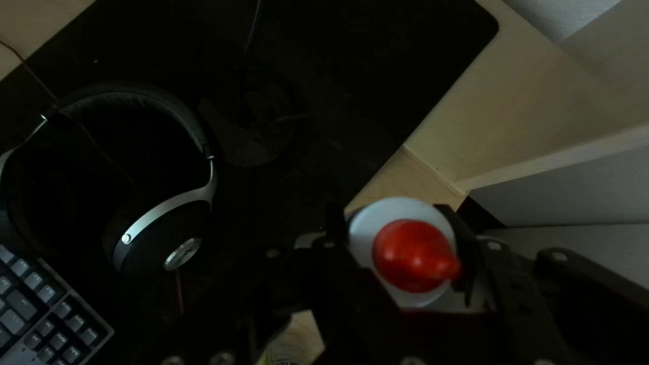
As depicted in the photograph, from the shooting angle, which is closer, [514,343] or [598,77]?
[514,343]

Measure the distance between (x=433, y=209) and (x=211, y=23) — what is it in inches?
16.66

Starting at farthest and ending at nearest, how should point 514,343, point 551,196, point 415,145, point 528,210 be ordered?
1. point 528,210
2. point 551,196
3. point 415,145
4. point 514,343

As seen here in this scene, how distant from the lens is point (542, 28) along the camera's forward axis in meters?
0.534

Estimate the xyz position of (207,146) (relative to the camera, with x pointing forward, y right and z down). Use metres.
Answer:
(0.377, -0.119, -0.039)

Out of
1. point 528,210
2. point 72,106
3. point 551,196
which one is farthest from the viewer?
point 528,210

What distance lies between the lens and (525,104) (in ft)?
1.506

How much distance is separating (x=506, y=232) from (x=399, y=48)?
0.840 metres

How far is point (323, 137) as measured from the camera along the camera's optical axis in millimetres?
460

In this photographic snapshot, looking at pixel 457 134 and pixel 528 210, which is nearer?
pixel 457 134

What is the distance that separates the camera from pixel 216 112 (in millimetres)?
438

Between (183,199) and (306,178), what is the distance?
0.152 metres

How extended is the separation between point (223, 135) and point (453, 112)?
29.0 centimetres

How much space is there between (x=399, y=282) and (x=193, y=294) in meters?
0.352

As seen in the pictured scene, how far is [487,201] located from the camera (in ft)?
3.758

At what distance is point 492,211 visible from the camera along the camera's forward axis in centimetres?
117.0

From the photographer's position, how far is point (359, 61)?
1.555 feet

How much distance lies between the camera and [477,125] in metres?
0.482

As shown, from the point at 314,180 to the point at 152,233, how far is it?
19.0cm

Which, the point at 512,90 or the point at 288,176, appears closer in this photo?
the point at 288,176

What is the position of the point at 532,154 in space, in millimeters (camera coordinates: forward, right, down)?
(337, 188, -27)

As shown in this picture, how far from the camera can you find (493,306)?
9.5 centimetres

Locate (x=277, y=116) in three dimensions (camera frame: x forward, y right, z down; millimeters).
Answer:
(442, -56, -81)
